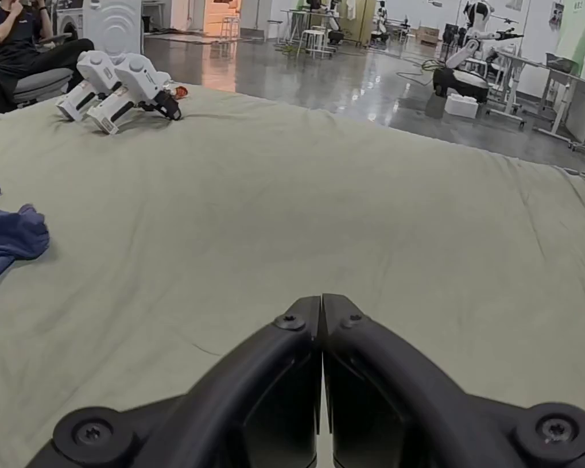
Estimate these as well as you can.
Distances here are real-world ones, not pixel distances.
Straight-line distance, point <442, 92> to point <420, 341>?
~148.4 inches
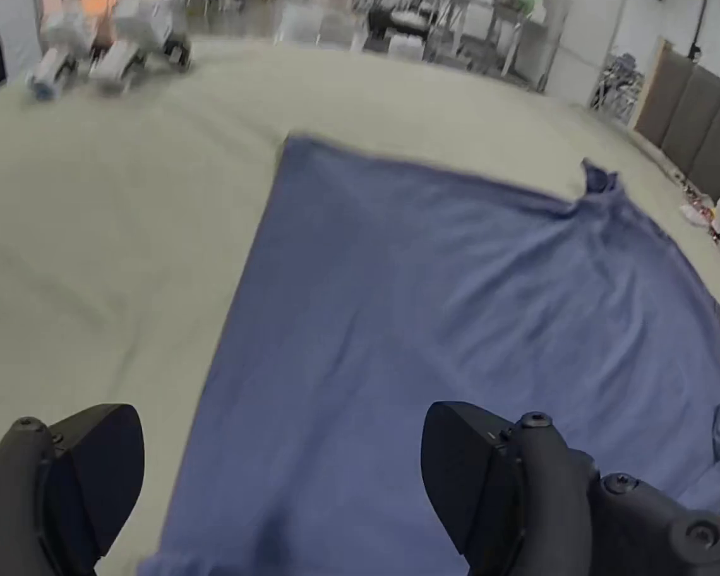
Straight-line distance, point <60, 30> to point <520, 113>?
~41.9 inches
